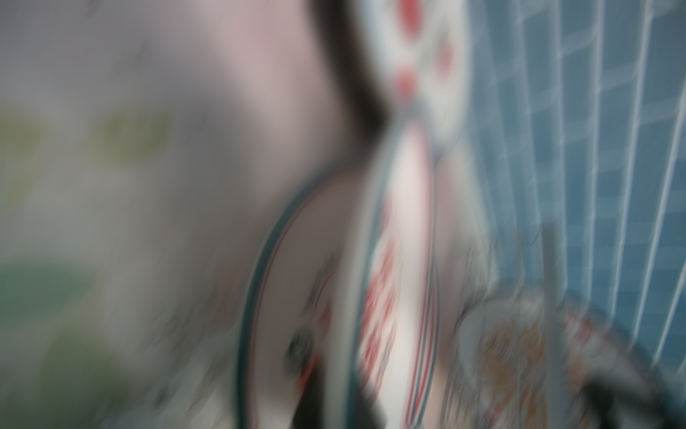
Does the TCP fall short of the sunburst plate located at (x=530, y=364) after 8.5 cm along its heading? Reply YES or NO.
YES

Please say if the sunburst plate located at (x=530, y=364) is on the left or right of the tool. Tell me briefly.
From the hand's current position, the sunburst plate located at (x=530, y=364) is to the right.

